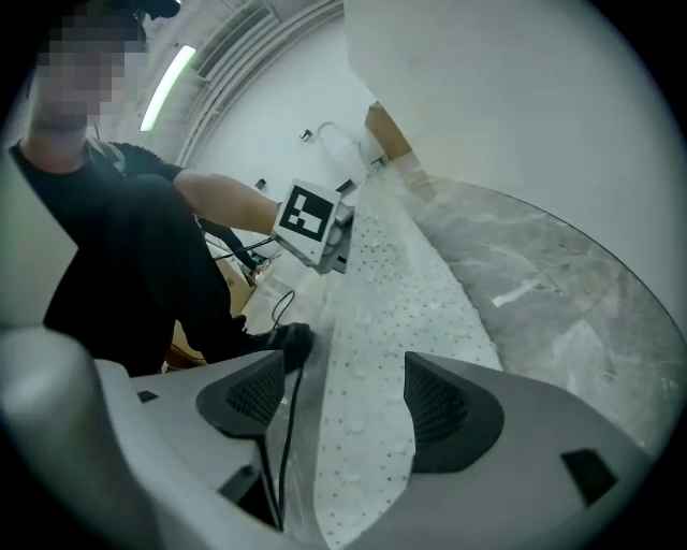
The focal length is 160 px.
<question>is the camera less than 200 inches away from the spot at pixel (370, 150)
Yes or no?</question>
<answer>Yes.</answer>
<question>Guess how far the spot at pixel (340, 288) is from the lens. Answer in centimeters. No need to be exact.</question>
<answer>42 centimeters.</answer>
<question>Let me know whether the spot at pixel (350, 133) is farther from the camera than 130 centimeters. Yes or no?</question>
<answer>Yes.</answer>
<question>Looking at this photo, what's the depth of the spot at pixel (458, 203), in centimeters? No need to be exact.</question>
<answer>34 centimeters.</answer>
